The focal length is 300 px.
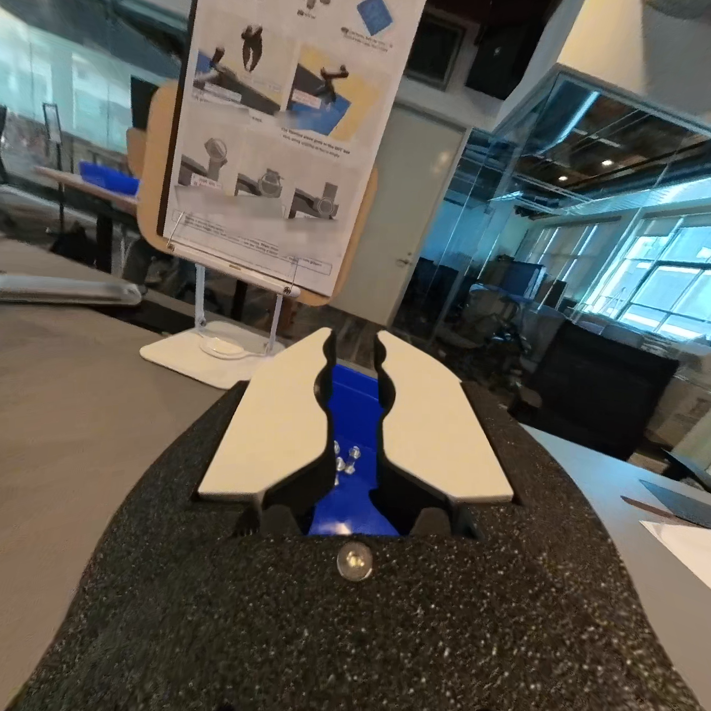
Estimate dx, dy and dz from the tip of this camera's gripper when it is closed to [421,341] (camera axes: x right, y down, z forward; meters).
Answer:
(0.868, -0.173, 3.791)

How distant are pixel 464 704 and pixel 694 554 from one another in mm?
737

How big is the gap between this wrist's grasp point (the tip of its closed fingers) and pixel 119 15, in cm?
549.4

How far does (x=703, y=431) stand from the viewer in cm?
295.6

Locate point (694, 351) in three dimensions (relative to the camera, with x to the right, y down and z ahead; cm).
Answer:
(363.8, -3.8, 320.5)

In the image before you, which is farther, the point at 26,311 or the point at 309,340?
the point at 26,311

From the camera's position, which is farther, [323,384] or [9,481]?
[9,481]

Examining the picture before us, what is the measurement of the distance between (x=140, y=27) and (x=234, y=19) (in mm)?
4851

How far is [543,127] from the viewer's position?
2913 millimetres

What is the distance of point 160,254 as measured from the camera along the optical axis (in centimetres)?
209.4

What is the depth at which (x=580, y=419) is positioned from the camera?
1281 millimetres

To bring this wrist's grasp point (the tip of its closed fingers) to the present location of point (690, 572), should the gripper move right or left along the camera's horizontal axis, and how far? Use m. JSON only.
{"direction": "right", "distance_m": 0.485}

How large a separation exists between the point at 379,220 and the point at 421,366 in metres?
3.93

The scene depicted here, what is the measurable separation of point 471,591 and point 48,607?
28.6 cm

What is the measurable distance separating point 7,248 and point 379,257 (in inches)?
137.70

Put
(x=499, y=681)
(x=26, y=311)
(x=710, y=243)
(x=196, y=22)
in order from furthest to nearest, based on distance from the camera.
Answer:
1. (x=710, y=243)
2. (x=26, y=311)
3. (x=196, y=22)
4. (x=499, y=681)

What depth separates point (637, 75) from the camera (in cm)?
193.1

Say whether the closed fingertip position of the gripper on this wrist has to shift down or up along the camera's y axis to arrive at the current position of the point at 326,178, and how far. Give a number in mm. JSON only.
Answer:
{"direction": "up", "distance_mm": 246}

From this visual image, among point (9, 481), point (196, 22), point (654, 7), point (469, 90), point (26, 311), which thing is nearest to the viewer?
point (9, 481)

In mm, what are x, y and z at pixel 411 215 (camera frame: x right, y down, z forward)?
(674, -1694, 3605)

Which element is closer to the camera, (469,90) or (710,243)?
(469,90)

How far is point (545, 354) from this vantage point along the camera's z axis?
1356mm

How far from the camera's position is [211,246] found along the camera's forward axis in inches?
18.40

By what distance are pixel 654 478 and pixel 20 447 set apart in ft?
3.57

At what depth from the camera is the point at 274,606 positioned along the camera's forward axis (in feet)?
0.14

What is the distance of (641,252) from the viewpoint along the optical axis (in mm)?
4828

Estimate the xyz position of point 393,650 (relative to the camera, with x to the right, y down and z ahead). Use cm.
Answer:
(0.5, 3.9, 4.0)
